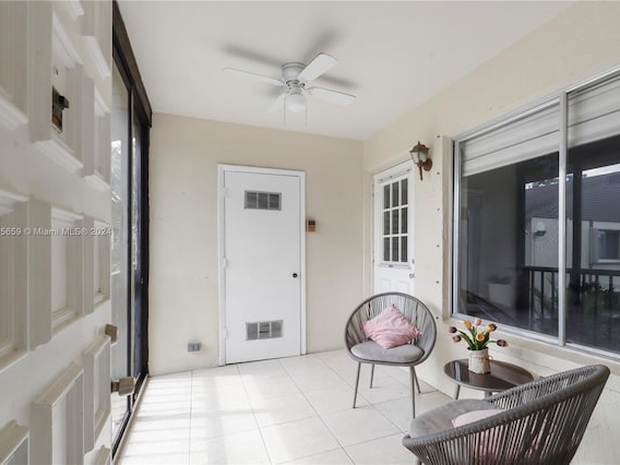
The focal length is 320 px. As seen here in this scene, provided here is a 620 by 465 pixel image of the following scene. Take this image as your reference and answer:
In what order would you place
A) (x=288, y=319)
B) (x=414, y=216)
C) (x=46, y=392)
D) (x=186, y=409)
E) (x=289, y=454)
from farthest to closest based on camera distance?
(x=288, y=319), (x=414, y=216), (x=186, y=409), (x=289, y=454), (x=46, y=392)

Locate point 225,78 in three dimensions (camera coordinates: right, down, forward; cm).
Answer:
(-66, -121, 255)

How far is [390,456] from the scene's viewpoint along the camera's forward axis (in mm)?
1920

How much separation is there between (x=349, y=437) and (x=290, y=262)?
1.92 m

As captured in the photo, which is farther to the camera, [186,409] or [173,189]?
[173,189]

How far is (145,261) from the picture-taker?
3152 mm

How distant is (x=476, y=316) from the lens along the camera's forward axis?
251cm

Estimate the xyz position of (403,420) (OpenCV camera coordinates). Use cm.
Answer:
(67, 135, 229)

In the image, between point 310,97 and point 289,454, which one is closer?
point 289,454

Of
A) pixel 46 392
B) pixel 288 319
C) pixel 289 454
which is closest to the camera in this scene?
pixel 46 392

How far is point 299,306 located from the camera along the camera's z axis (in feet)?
12.2

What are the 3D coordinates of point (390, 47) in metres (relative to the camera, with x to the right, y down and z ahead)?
(0.55, -1.25, 2.15)

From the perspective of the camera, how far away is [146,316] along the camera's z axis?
3.18 m

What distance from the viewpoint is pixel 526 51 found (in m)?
2.01

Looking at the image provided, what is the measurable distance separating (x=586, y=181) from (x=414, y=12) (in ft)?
4.53

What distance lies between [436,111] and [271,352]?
2960 millimetres

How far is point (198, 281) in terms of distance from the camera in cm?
336

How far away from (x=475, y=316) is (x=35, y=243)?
9.03 feet

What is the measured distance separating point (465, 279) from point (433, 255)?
0.32m

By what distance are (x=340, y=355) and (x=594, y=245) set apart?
266cm

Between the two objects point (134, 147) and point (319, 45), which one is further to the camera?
point (134, 147)

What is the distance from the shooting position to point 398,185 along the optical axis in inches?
137

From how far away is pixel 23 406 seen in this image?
439mm
